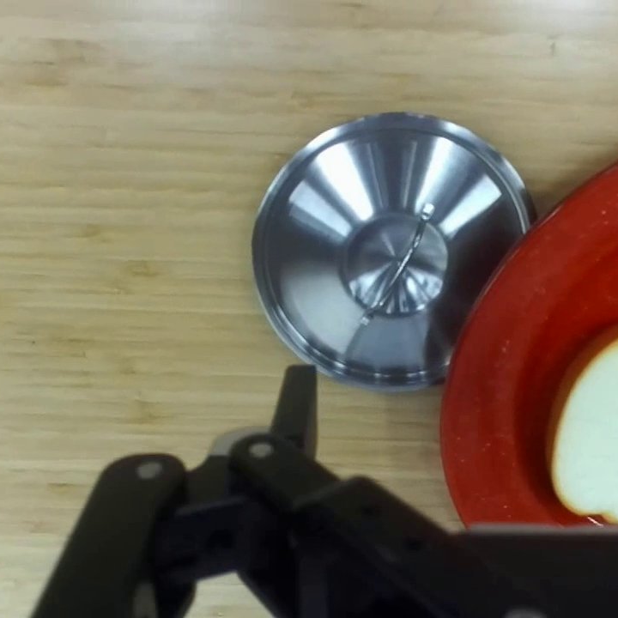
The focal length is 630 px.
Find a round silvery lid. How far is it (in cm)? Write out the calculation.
Pixel: (396, 215)
Edges: (272, 182), (477, 296)
Size in the image = √((477 - 272)² + (296 - 182)²) = 235 px
Real size ≈ 10.0 cm
Distance = focal length · real size / size in the image = 630 · 10.0 / 235 = 26.8 cm
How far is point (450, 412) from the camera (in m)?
0.28
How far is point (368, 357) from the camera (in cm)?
28.8
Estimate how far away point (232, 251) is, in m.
0.27
